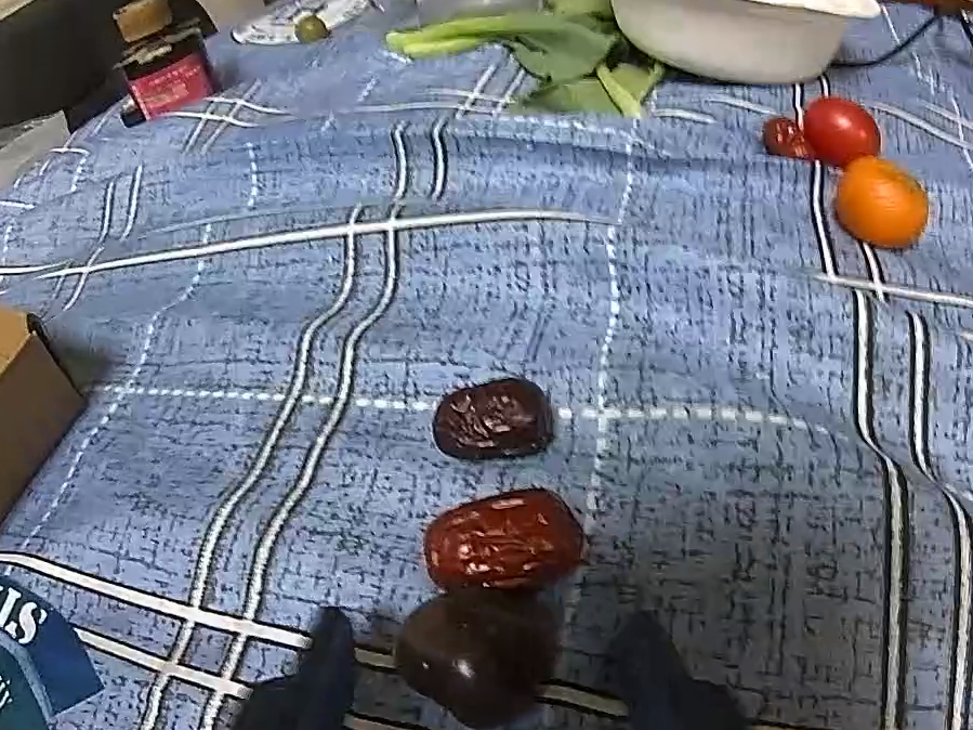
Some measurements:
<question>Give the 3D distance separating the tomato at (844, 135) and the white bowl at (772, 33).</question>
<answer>~2.7 inches</answer>
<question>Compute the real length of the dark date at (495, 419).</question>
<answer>Looks like 1.1 inches.</answer>
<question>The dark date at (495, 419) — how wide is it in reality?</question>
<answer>It measures about 0.7 inches.</answer>
